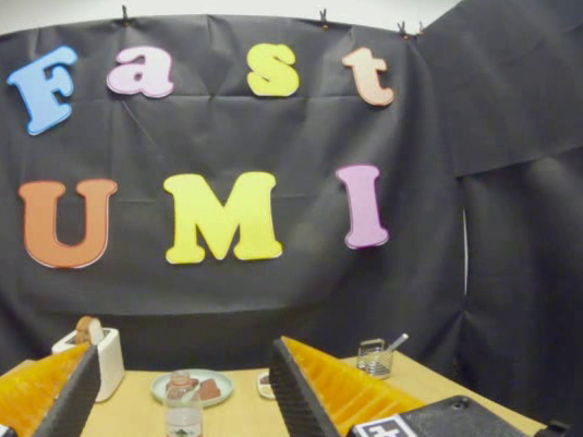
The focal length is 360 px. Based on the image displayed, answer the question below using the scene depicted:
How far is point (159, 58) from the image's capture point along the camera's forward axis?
110.6cm

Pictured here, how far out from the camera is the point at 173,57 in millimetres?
1123

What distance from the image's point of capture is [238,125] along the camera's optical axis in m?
1.137

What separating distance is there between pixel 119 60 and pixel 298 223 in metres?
0.916

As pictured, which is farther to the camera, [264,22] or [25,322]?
[264,22]

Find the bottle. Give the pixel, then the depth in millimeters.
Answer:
[184,428], 440 millimeters

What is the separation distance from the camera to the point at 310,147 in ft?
3.906

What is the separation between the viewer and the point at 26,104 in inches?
36.49

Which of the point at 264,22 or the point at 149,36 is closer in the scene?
the point at 149,36

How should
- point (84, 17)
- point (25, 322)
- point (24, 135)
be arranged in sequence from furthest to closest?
point (84, 17)
point (24, 135)
point (25, 322)

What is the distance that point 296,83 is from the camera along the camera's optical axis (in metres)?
1.232

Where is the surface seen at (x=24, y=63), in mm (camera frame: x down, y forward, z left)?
(-694, 945, 954)

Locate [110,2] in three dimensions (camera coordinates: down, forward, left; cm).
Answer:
(-134.1, 138.7, 85.2)

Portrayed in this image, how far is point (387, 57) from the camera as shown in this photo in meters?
1.359

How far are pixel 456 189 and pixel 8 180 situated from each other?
5.241 ft

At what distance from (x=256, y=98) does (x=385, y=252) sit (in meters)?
0.741

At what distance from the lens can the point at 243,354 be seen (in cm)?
99.6

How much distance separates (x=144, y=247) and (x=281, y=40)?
1042mm
